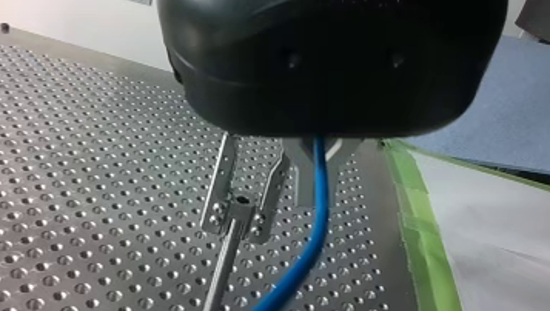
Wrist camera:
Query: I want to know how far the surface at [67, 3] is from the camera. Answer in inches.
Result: ~42.5 in
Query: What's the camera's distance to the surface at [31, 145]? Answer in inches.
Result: ~16.5 in
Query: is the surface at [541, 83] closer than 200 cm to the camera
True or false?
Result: True
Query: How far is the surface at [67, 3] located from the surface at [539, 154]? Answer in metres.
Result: ~1.011 m
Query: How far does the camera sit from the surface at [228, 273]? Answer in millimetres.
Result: ~229 mm
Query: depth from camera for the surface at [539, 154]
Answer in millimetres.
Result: ~737 mm
